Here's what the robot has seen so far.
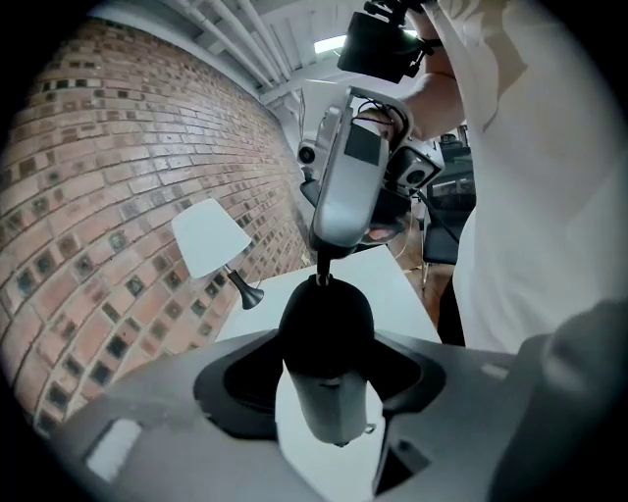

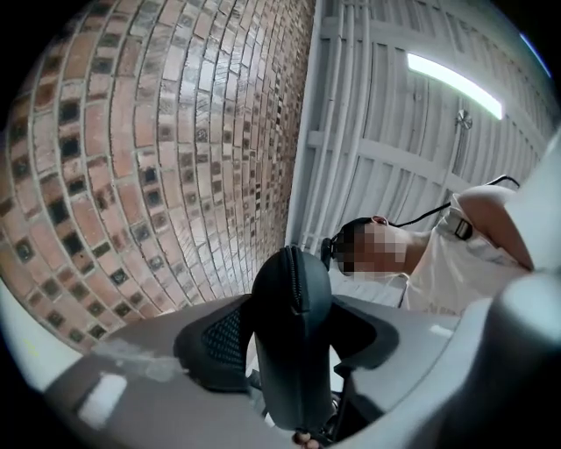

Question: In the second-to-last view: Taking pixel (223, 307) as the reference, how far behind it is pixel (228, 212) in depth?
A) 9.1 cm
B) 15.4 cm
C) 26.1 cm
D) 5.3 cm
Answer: B

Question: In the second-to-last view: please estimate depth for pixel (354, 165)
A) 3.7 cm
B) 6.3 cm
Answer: B

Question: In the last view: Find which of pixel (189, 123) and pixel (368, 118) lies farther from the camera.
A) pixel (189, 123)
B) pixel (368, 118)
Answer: B

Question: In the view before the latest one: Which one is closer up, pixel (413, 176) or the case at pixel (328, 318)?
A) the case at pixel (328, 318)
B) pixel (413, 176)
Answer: A

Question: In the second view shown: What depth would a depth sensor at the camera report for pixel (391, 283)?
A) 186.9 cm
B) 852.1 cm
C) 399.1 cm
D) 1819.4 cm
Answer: A

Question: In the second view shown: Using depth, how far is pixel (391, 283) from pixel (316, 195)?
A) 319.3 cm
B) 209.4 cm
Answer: B

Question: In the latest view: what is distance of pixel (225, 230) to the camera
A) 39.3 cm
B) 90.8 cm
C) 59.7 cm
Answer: C

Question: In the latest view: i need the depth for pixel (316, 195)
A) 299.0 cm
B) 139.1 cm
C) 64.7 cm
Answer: B

